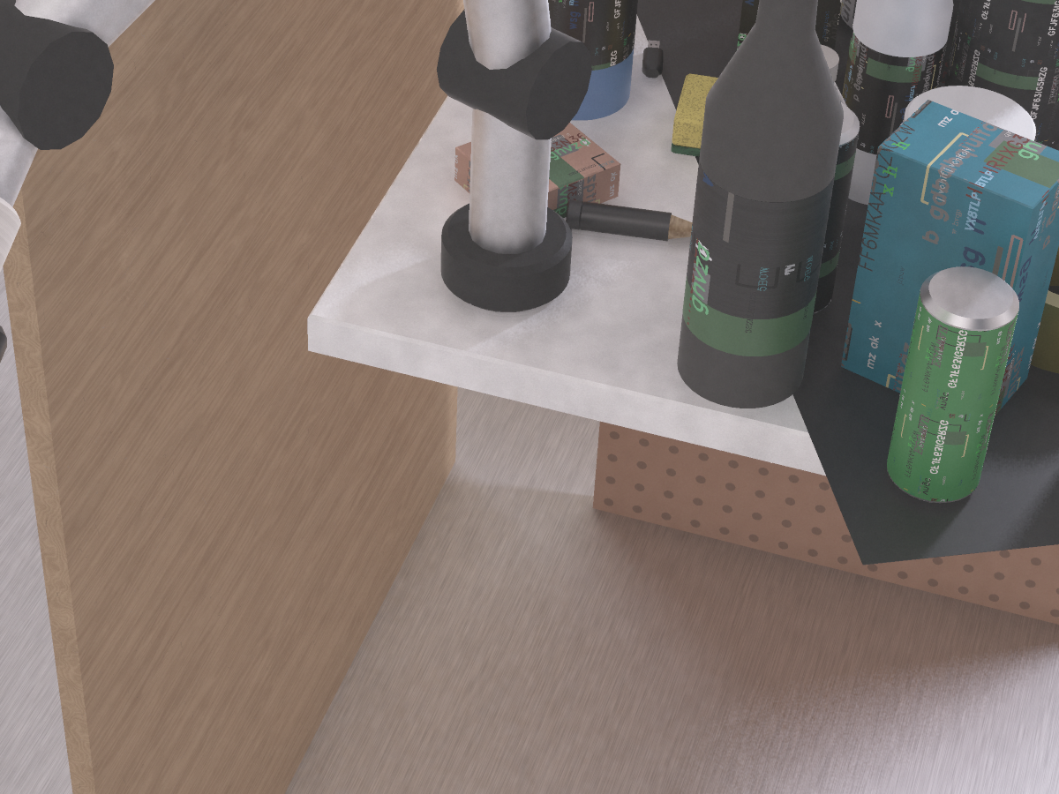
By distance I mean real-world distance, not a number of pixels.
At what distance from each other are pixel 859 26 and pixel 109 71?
0.532 metres

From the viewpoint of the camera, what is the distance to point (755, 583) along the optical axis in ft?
8.411

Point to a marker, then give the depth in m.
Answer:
(626, 220), 1.489 m

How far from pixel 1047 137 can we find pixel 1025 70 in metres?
0.059

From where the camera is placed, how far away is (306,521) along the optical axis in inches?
85.45

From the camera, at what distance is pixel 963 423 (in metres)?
1.280

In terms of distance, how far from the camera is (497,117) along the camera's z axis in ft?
4.459

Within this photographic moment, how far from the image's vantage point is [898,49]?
4.786 feet

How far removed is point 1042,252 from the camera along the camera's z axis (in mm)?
1321

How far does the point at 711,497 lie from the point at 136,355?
104.0 cm

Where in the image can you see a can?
(951, 383)

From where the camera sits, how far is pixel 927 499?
1.318 m

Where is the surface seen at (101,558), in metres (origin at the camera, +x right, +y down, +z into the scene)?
(-0.308, 0.116, 1.692)

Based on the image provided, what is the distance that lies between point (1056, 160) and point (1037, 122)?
21.4 cm

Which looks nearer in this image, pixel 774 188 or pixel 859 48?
pixel 774 188

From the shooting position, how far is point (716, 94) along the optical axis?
1.275m

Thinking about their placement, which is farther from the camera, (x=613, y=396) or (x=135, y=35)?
(x=135, y=35)

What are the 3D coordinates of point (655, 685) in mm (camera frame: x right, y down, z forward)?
(131, 301, 2444)

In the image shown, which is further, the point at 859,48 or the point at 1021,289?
the point at 859,48
